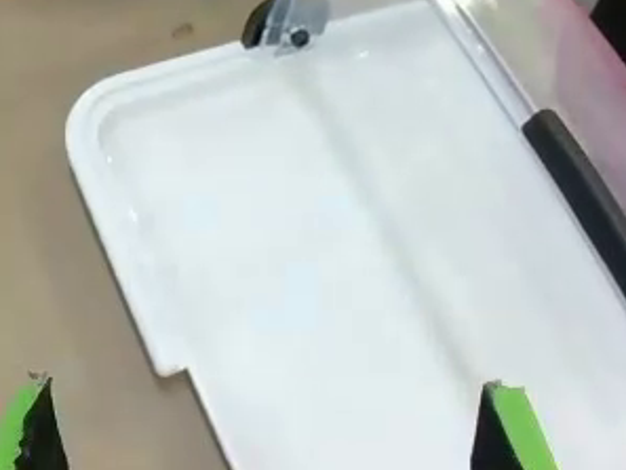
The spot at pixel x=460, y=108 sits 51.5 centimeters from the camera.
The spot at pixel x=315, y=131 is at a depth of 48.0 centimeters.
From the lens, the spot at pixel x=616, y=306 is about 47.7 centimeters away.
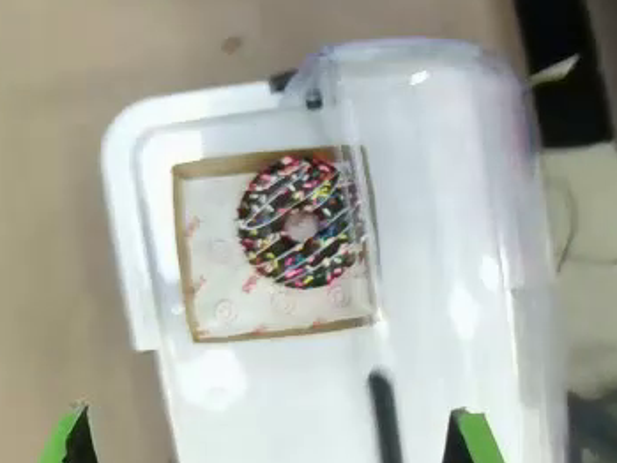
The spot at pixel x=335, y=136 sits 48.4 centimeters from the camera.
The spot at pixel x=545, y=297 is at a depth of 48.0 centimeters.
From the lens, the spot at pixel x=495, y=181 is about 49.3 centimeters away.
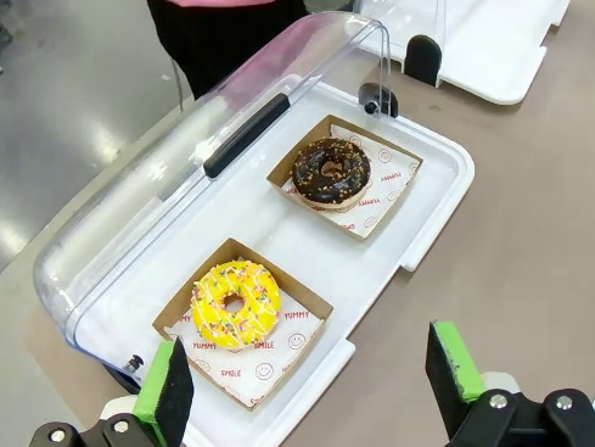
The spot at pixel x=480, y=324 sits 43.5 centimeters from the camera.
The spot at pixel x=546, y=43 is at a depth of 64.6 centimeters.
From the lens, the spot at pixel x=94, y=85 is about 205.6 centimeters away.
